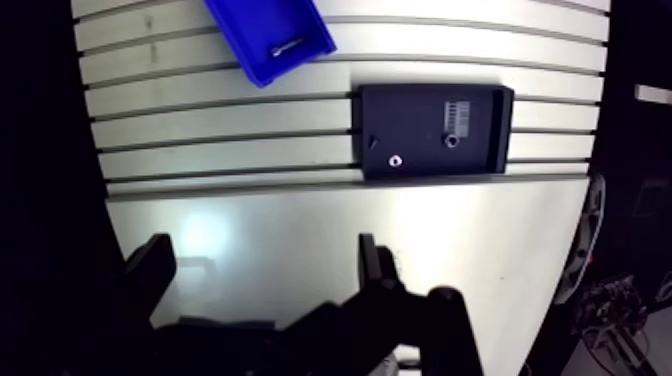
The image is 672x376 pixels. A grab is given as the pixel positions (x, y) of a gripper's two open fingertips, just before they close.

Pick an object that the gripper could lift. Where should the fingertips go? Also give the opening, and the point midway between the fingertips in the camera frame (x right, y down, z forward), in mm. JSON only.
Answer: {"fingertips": [[437, 75], [437, 98]], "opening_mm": 31, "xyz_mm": [139, -147, 479]}

